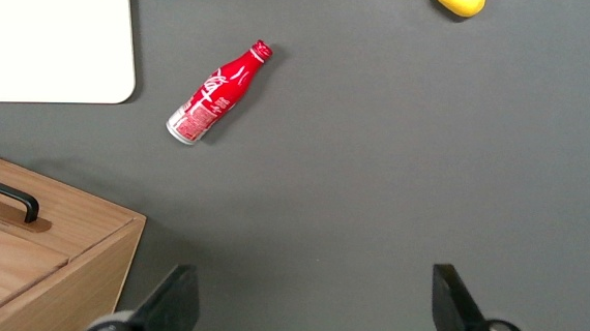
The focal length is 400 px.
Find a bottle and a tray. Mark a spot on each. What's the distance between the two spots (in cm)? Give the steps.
Bottle: at (217, 93), depth ≈ 56.5 cm
Tray: at (62, 10), depth ≈ 59.9 cm
Offset in the image plane ≈ 27.9 cm
Depth offset = 59.9 − 56.5 = 3.4 cm
Straight-line distance = √(offset in the image plane² + depth offset²) = √(27.9² + 3.4²) = 28.1 cm
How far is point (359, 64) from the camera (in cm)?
60.0
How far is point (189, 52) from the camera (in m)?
0.603
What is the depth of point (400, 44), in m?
0.593
